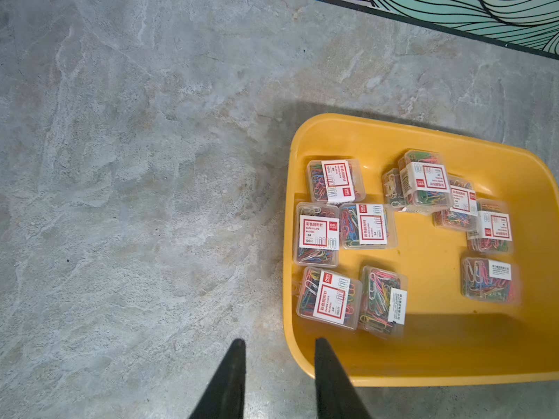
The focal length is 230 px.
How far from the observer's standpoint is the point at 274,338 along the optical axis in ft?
0.86

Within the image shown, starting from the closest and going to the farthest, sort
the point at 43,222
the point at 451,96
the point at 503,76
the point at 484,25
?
the point at 43,222 < the point at 451,96 < the point at 503,76 < the point at 484,25

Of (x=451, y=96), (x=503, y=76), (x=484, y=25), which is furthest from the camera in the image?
(x=484, y=25)

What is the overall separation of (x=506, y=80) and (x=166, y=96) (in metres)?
0.56

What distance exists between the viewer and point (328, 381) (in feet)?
0.23

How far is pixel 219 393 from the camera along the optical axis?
6.6cm

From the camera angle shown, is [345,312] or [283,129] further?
[283,129]

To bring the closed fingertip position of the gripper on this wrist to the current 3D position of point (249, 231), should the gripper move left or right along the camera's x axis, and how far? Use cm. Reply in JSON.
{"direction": "left", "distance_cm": 3.6}

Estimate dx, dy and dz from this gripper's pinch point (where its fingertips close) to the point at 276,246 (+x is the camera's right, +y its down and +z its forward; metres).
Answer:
(-0.004, -0.009, 0.192)

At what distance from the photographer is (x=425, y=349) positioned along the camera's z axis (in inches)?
11.25

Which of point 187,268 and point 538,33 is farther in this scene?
point 538,33

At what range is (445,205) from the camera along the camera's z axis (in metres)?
0.30

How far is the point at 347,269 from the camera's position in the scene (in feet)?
0.98

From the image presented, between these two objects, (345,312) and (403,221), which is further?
(403,221)

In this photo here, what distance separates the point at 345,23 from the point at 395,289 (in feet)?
1.27

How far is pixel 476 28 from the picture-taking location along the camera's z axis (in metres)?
0.46

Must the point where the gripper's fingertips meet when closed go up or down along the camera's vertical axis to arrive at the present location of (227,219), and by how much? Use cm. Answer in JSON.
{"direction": "up", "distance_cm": 4.1}

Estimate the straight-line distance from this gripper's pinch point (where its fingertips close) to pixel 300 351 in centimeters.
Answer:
12.4

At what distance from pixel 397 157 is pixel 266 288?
238 millimetres

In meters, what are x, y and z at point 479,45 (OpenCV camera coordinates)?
(0.359, -0.276, 0.428)

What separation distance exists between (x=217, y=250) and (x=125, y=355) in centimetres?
12.9

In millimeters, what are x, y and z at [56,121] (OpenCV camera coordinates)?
(-252, -93, 267)

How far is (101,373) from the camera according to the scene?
0.739 feet

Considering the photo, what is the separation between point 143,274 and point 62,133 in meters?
0.18

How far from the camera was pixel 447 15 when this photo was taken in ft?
1.45

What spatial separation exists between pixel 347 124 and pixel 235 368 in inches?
9.98

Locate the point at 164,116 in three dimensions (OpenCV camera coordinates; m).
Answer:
(-0.142, -0.107, 0.292)
